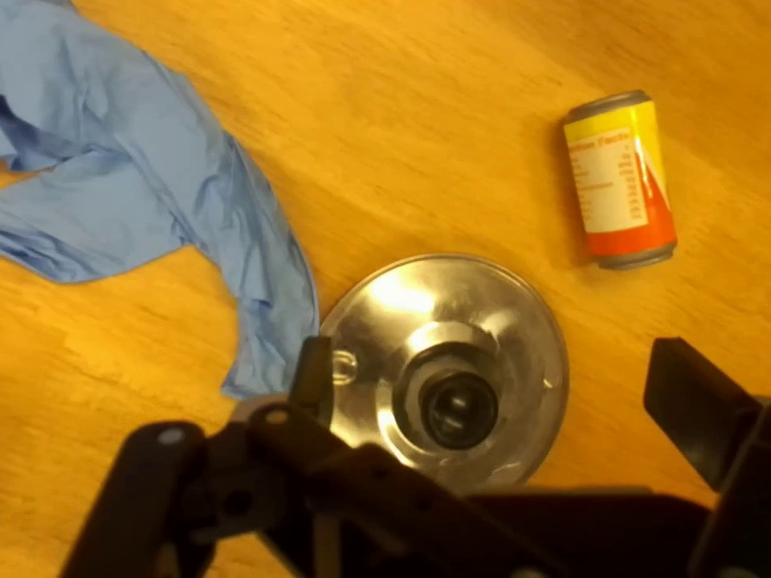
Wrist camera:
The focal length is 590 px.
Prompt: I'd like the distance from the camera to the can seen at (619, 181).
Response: 188 mm.

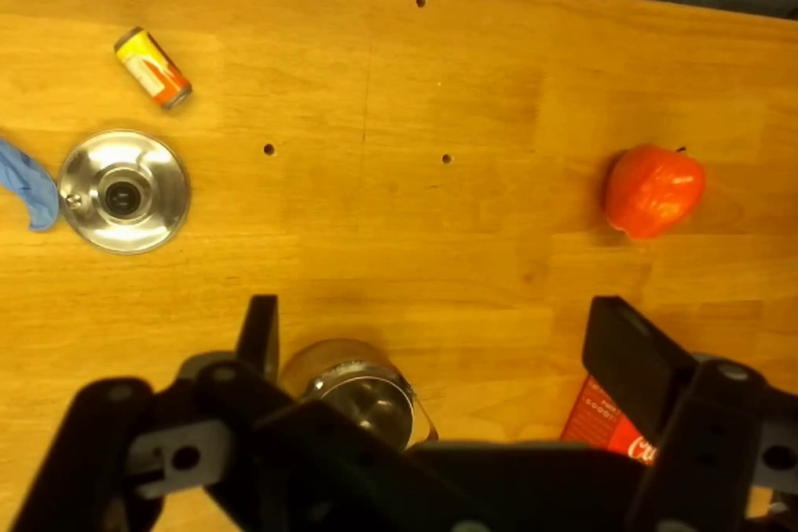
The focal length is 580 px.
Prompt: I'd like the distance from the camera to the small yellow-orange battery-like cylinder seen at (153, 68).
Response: 404 mm.

